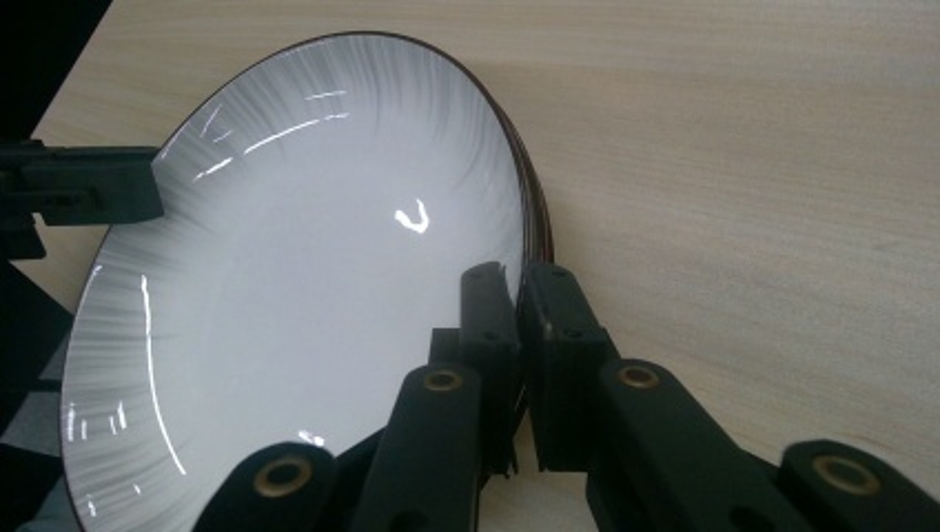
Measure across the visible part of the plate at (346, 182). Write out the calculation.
True size ~ 19.8 cm
Edges: (69, 484), (478, 82)
Apparent size = sqrt((478 - 69)**2 + (484 - 82)**2) = 573 px
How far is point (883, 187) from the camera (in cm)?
12.8
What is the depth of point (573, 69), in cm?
18.4
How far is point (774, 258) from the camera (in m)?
0.134
